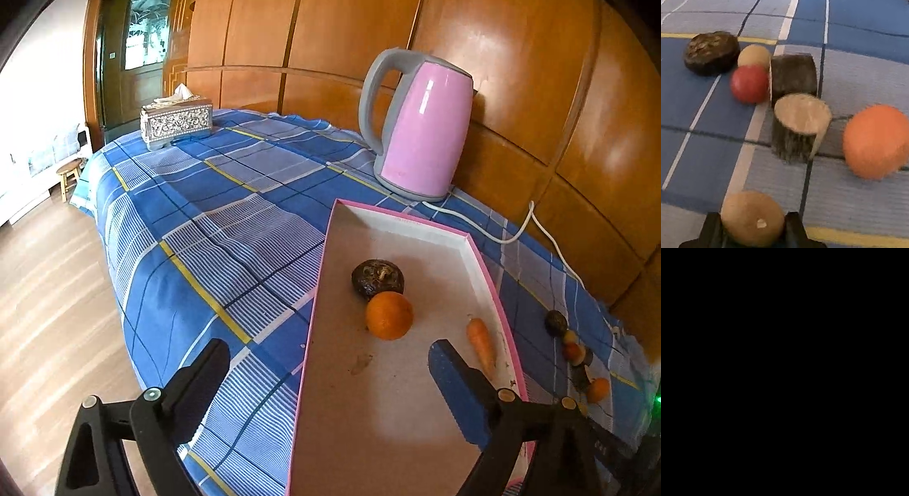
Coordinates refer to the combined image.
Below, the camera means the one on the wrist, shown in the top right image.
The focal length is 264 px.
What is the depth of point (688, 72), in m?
0.198
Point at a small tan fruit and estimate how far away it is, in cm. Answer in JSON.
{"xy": [754, 56], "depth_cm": 17.5}
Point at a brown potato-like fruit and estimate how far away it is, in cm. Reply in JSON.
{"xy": [752, 224], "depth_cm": 10.5}
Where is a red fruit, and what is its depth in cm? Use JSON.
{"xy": [749, 83], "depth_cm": 16.1}
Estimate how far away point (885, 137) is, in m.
0.113
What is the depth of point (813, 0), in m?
0.253
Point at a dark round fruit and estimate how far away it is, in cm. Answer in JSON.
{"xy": [711, 53], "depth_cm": 18.0}
